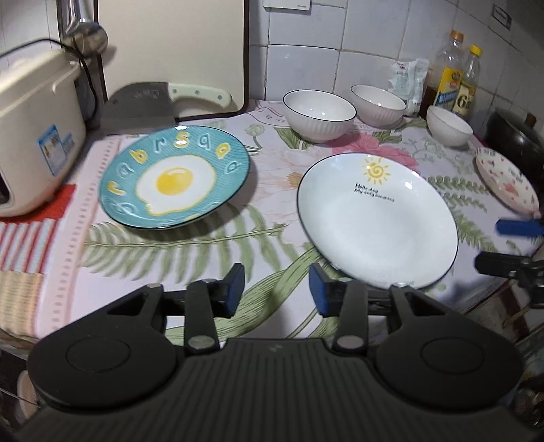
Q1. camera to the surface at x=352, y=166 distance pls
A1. 32.5 centimeters

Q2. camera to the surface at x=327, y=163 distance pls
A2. 31.5 centimeters

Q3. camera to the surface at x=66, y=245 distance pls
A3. 23.7 centimeters

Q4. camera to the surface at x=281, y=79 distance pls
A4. 47.2 centimeters

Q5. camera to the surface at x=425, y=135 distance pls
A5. 47.1 centimeters

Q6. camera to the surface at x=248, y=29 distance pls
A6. 34.8 centimeters

